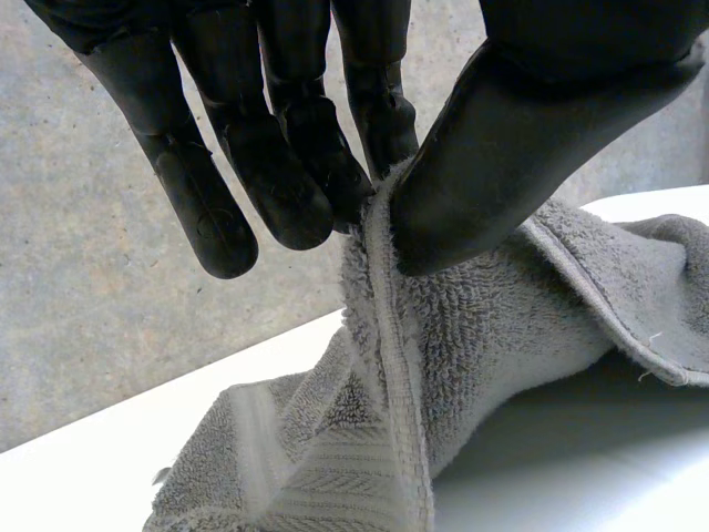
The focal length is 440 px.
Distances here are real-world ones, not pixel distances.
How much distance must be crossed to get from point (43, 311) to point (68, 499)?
233 millimetres

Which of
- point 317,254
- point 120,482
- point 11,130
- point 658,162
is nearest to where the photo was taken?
point 120,482

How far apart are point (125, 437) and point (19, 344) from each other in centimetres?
17.9

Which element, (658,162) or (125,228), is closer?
(125,228)

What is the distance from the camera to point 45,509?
367mm

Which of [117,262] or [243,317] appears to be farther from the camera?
[243,317]

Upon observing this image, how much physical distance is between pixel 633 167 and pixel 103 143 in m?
1.070

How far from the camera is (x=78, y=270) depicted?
52.0 cm

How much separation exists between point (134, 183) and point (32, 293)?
0.566 feet

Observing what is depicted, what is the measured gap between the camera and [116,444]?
17.29 inches

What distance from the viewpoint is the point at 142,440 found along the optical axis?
1.421 feet

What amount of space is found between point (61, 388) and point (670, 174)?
4.347 feet

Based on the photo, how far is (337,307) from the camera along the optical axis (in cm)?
67.6

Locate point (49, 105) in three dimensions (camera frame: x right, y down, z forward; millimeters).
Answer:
(-356, -191, 501)

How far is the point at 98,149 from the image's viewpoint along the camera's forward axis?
0.524m

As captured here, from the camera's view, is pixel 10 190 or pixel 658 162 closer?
pixel 10 190

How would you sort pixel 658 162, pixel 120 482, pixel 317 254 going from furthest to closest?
pixel 658 162, pixel 317 254, pixel 120 482

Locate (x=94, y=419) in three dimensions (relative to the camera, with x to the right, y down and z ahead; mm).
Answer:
(-310, 178, 512)

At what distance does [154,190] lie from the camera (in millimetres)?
554

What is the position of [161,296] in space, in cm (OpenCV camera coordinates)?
(-25.2, 3.5, 56.3)

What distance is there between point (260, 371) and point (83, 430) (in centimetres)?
20.8

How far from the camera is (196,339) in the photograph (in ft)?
1.916

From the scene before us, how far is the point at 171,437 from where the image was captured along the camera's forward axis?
42.3cm
